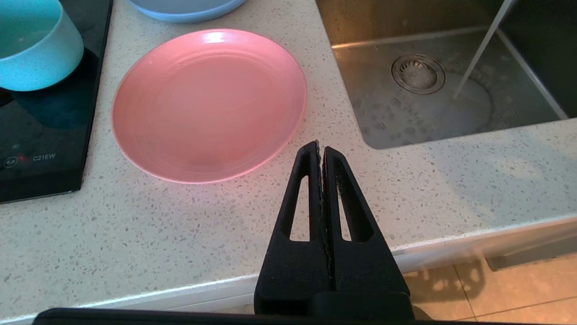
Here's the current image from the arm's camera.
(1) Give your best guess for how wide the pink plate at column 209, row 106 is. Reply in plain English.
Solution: Width-wise, the pink plate at column 209, row 106 comes in at 8.0 inches.
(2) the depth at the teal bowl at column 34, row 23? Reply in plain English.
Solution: Judging by eye, the teal bowl at column 34, row 23 is 14.8 inches from the camera.
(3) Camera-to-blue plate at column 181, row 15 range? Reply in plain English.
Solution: The depth of the blue plate at column 181, row 15 is 15.0 inches.
